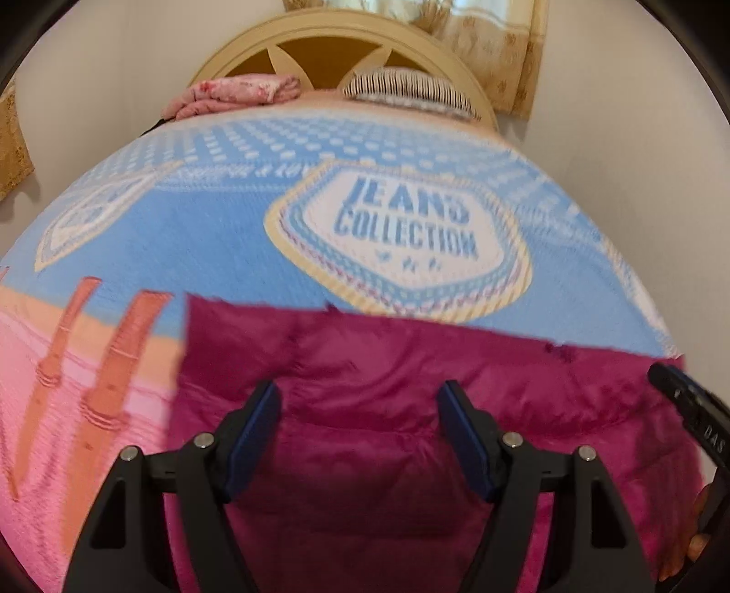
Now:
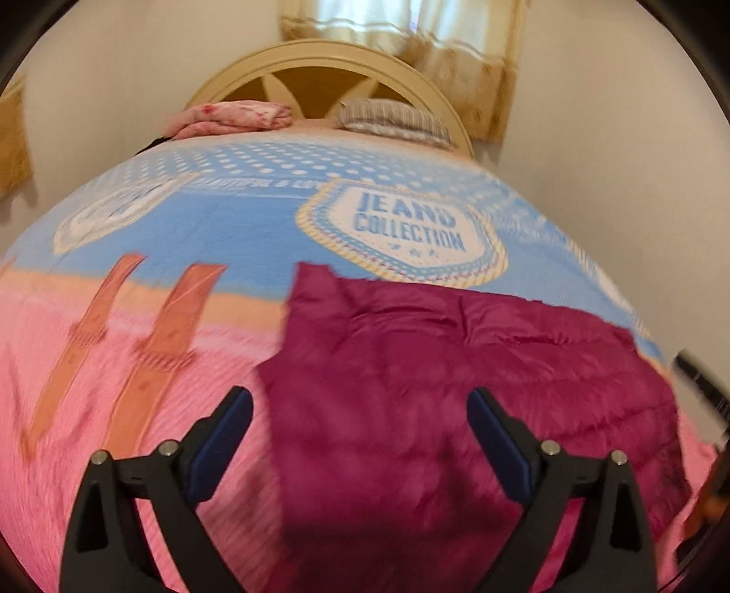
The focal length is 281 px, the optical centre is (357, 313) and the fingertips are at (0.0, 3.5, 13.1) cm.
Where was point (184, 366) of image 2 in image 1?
[120, 427]
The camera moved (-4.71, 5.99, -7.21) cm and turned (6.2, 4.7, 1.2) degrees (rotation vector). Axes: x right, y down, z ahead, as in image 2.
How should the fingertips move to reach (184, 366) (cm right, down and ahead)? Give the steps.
Same point in image 1: (120, 427)
Lens distortion: too large to triangulate
Estimated depth ≈ 18.4 cm
Right of the camera ≈ -13.3 cm
Down from the camera ≈ 4.1 cm
From the fingertips = (right, down, depth) - fingertips = (-13.3, 4.1, 18.4) - (0.0, 3.5, 13.1) = (-13.3, 0.6, 5.3) cm
Between the fingers? no
